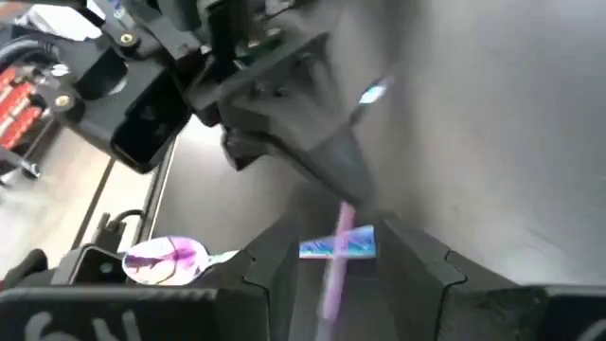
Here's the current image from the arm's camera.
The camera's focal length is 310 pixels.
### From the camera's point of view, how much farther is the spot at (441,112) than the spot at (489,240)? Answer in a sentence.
The depth of the spot at (441,112) exceeds that of the spot at (489,240) by 0.071 m.

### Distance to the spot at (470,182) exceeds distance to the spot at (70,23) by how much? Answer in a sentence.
Subtracting the depth of the spot at (70,23) from that of the spot at (470,182) gives 0.055 m.

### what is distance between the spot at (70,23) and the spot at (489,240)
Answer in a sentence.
In the real scene, the spot at (70,23) and the spot at (489,240) are separated by 0.250 m, point to point.

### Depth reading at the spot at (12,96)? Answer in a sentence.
In camera coordinates, the spot at (12,96) has a depth of 2.190 m.

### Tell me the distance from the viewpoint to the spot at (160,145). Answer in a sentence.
The spot at (160,145) is at a depth of 0.161 m.

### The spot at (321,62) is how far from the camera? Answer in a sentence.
The spot at (321,62) appears at a camera distance of 0.148 m.

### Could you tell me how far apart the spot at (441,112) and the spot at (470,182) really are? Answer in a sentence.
A string stretched from the spot at (441,112) to the spot at (470,182) would measure 0.071 m.

